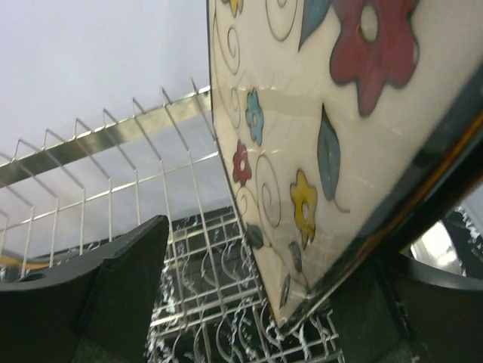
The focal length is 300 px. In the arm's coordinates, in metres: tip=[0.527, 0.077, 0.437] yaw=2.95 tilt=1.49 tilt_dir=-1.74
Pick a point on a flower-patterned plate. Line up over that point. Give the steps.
Flower-patterned plate: at (343, 98)
Spot straight below the gripper: (263, 266)
Gap right in the image ≈ 0.047 m
Gap up in the image ≈ 0.002 m
Image right, in the arm's axes = (cos(yaw), sin(yaw)) = (cos(2.95), sin(2.95)) = (-0.982, 0.190)
Image up, in the arm's axes = (-sin(yaw), cos(yaw)) = (-0.190, -0.982)
Move = gap right · image right + gap up · image up = 0.047 · (-0.982, 0.190) + 0.002 · (-0.190, -0.982) = (-0.047, 0.007) m
New position = tip + move = (0.527, 0.077) + (-0.047, 0.007) = (0.480, 0.084) m
Distance to move = √((-0.047)² + 0.007²) = 0.048 m
Lined up before the move (within 0.02 m)? 0.048 ≥ 0.02, so no
